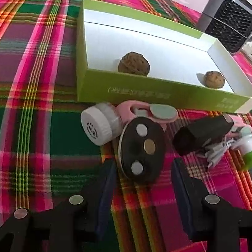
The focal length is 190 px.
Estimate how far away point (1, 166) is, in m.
0.09
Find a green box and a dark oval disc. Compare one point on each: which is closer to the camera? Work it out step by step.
Green box: at (164, 92), depth ≈ 16.2 cm
Dark oval disc: at (142, 149), depth ≈ 12.5 cm
Depths: 12.5 < 16.2
Answer: dark oval disc
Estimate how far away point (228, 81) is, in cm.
29.0
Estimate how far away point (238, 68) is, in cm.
27.1
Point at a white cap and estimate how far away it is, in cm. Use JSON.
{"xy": [99, 125], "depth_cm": 11.7}
